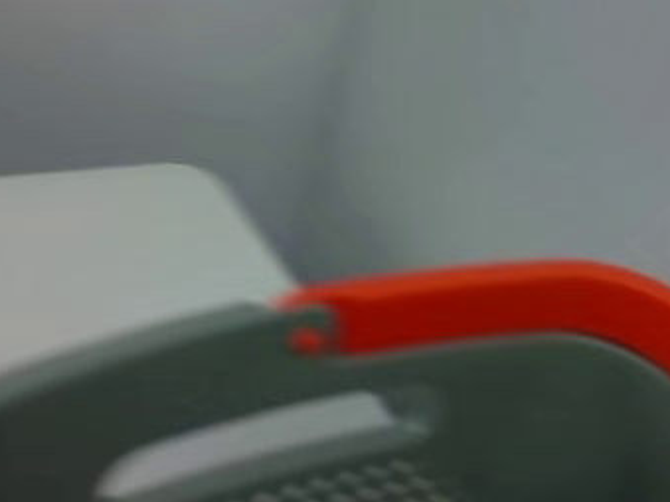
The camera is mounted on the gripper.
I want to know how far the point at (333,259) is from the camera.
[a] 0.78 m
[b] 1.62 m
[a]
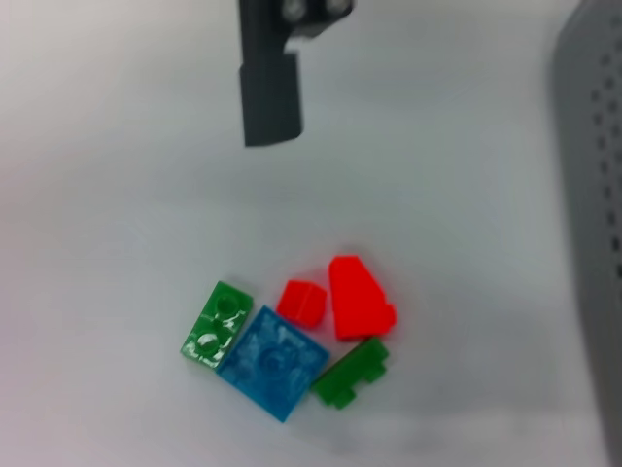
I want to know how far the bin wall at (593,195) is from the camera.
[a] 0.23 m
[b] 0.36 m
[a]
